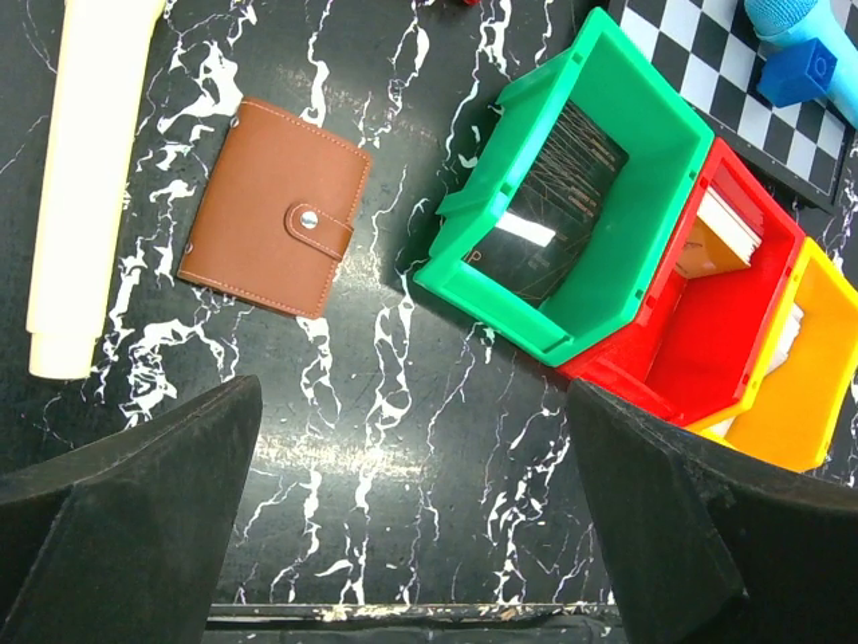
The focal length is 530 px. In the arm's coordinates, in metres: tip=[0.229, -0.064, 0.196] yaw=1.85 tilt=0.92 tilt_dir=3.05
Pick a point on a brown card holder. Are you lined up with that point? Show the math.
Brown card holder: pixel (270, 240)
Where the gripper would land if lowered vertically: (283, 345)
Gap right in the image ≈ -0.011 m
Gap up in the image ≈ 0.058 m
Image right, in the arm's axes = (cos(yaw), sin(yaw)) = (cos(1.85), sin(1.85)) = (-0.276, 0.961)
Image up, in the arm's axes = (-sin(yaw), cos(yaw)) = (-0.961, -0.276)
Move = gap right × image right + gap up × image up = -0.011 × (-0.276, 0.961) + 0.058 × (-0.961, -0.276) = (-0.053, -0.027) m
New position = tip + move = (0.229, -0.064) + (-0.053, -0.027) = (0.176, -0.091) m
Length of the move = √((-0.053)² + (-0.027)²) = 0.059 m
Lined up (within 0.02 m)? 0.059 ≥ 0.02, so no
